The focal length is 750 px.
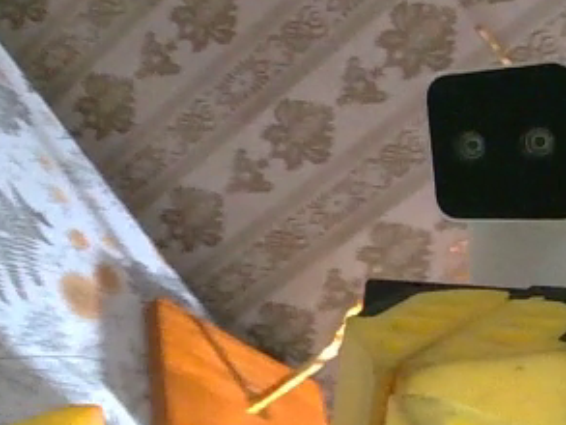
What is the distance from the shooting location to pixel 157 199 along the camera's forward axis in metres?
0.740

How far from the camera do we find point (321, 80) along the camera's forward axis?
67.3 cm

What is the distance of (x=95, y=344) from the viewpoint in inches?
21.30

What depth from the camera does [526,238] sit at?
0.217 m

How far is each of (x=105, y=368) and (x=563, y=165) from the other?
16.08 inches

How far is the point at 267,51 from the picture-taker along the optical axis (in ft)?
2.228

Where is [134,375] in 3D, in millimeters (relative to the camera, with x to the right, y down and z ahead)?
(-110, 119, 555)

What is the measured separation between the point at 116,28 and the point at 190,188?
0.171 metres

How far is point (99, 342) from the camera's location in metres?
0.544

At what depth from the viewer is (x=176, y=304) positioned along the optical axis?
0.656 metres

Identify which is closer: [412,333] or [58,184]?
[412,333]

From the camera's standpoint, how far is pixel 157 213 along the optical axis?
744 millimetres

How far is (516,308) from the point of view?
17.0cm

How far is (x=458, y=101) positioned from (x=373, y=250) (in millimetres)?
491

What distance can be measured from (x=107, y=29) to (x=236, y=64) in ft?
0.444

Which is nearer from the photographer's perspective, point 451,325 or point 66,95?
point 451,325

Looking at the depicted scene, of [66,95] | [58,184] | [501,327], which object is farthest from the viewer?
[66,95]

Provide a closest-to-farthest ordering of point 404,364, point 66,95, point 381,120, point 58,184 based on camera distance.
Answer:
point 404,364 → point 58,184 → point 381,120 → point 66,95

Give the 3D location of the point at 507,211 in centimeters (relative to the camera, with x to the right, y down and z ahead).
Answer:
(6.1, -0.1, 21.0)

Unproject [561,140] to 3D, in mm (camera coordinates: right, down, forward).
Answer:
(72, -19, 199)

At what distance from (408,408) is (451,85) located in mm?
142

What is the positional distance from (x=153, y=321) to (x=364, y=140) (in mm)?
244

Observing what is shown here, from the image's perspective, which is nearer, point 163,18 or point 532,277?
point 532,277
